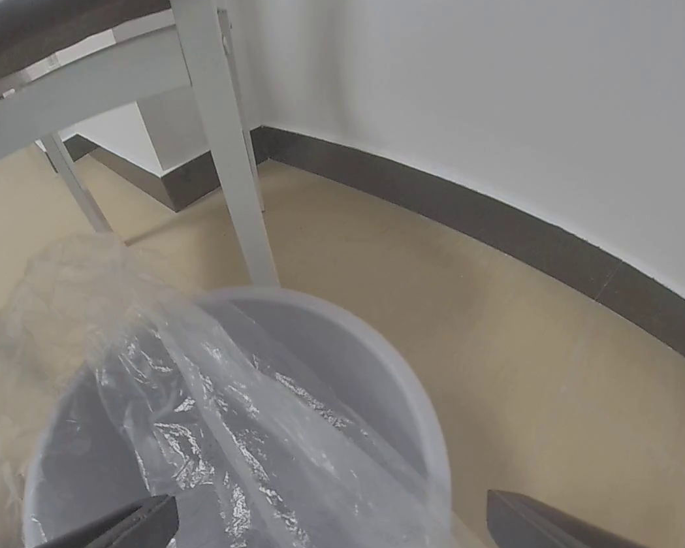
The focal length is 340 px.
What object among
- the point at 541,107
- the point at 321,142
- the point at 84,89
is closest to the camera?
the point at 84,89

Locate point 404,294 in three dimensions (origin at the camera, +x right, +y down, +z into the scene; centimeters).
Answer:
(9.6, 3.1, 52.2)

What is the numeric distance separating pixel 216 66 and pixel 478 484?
1.484 ft

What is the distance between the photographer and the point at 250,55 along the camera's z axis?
699 mm

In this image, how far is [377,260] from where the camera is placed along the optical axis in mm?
579

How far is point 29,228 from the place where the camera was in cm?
76.4

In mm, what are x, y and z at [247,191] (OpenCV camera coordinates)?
(-76, -68, 267)

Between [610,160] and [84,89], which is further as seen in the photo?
[610,160]

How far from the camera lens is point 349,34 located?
536 mm

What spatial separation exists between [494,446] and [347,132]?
2.008 ft

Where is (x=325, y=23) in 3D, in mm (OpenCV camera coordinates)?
(-26, -455, 550)

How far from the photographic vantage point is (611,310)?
48.2 cm

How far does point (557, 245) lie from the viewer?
0.503 meters

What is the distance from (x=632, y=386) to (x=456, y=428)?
0.291 m

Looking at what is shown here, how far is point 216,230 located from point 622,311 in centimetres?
76.1

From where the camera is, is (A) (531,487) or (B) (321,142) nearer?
(A) (531,487)

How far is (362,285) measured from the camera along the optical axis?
53.9 cm

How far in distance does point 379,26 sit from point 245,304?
52.6 centimetres

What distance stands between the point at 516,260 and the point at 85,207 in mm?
811

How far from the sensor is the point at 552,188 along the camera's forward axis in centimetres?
46.8

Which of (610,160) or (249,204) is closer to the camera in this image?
(249,204)

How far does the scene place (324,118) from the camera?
0.690 m

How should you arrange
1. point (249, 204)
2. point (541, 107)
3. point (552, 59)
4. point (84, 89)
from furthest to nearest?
point (541, 107)
point (552, 59)
point (249, 204)
point (84, 89)
